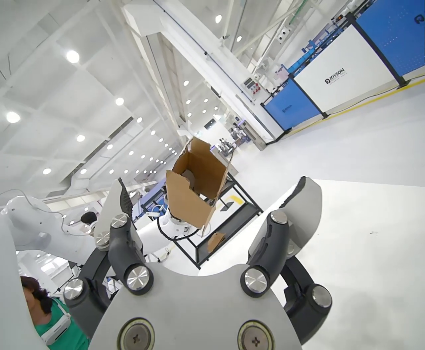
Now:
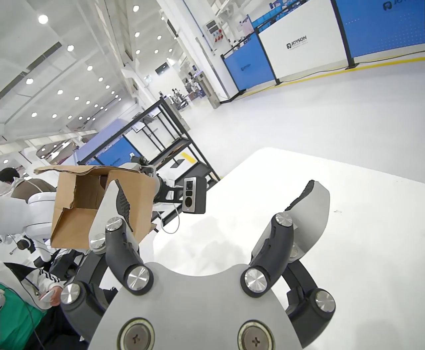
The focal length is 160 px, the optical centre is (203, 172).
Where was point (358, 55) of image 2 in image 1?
[407, 72]
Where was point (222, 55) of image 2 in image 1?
[262, 103]
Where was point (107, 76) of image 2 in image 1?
[166, 137]
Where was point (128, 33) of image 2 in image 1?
[182, 102]
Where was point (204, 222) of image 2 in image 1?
[243, 257]
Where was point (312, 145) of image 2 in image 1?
[375, 175]
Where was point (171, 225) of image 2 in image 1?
[214, 260]
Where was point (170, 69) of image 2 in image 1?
[217, 123]
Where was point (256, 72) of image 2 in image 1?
[299, 111]
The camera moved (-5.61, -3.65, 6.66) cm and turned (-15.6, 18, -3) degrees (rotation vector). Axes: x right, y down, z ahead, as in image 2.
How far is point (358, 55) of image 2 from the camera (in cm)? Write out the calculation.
Match in image 1: (407, 72)
Lens distortion: too large to triangulate
Estimated depth: about 181.9 cm
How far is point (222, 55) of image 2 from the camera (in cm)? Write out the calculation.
Match in image 1: (262, 103)
Lens distortion: too large to triangulate
Estimated depth: about 373.8 cm
